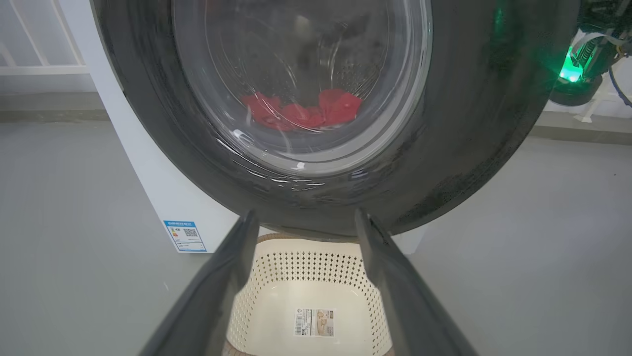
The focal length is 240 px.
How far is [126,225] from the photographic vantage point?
680 mm

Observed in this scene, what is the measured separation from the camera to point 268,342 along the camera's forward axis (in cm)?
48.2

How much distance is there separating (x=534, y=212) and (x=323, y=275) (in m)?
0.809

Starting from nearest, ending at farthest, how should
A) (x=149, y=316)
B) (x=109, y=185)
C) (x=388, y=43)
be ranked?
1. (x=388, y=43)
2. (x=149, y=316)
3. (x=109, y=185)

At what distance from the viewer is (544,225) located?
0.788m

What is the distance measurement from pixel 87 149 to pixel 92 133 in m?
0.128

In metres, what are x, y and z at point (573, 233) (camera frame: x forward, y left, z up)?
(0.766, -0.859, -0.146)

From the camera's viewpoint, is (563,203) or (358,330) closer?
(358,330)

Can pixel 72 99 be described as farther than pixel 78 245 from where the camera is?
Yes

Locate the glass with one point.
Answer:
(301, 111)

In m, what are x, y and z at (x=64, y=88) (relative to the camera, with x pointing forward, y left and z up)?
(1.052, 1.162, 0.464)

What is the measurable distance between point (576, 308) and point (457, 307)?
31.7 cm

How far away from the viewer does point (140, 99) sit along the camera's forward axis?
1.050ft

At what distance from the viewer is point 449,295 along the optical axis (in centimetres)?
58.5

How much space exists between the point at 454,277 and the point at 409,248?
0.138 m

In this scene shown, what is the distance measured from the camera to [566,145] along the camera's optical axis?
4.165 feet

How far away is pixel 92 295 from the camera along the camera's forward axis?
0.526 meters

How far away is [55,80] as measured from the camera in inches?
40.46
